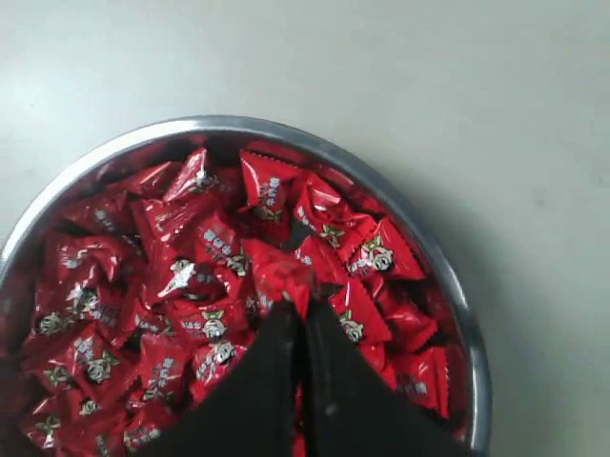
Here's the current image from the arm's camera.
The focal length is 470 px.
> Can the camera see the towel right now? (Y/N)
N
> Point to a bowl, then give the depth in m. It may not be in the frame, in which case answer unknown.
column 449, row 286, 0.18 m
